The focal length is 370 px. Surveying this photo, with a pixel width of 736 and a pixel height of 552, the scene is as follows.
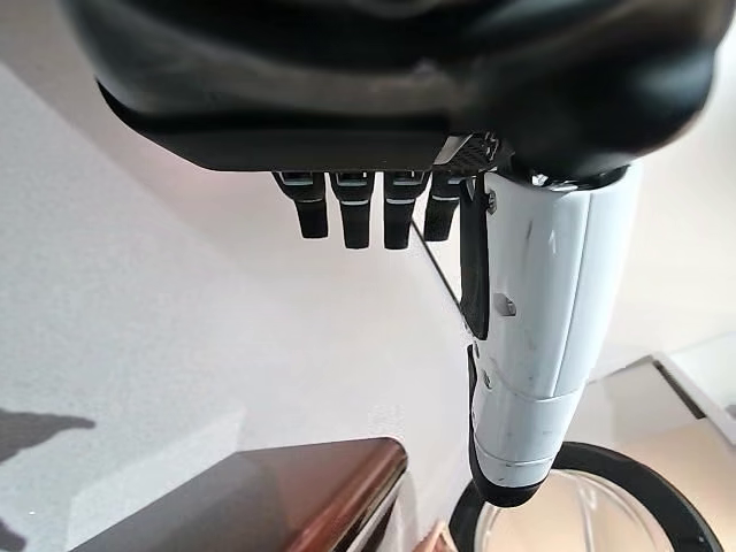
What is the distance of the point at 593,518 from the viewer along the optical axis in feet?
2.043

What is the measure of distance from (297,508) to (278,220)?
74.8 centimetres

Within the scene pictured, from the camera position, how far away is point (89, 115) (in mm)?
672

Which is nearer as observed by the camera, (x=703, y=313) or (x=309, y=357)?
(x=309, y=357)

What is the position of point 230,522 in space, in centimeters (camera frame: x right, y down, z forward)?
(-15.8, 26.9, 39.5)

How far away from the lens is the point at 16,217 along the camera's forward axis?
531 millimetres

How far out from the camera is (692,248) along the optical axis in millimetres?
1499

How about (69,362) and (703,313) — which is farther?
(703,313)

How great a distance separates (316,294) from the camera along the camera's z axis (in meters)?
1.008

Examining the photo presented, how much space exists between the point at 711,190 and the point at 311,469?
170.9 centimetres

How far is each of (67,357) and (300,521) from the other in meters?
0.410

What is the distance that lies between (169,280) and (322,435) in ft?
1.510

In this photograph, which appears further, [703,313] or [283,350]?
[703,313]

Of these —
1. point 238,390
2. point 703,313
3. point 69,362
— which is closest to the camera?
point 69,362

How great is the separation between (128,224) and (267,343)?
0.346m

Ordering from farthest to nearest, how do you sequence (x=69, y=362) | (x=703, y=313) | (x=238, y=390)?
(x=703, y=313) → (x=238, y=390) → (x=69, y=362)

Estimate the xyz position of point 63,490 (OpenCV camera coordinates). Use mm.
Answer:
(-393, 275, 459)

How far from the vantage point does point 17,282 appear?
1.654ft

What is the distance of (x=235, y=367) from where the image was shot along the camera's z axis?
718mm

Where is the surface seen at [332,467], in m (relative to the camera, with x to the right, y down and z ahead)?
(-0.058, 0.249, 0.469)

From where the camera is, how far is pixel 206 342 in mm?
691

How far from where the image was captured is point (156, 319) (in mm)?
634

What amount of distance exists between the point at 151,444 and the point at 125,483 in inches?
2.21
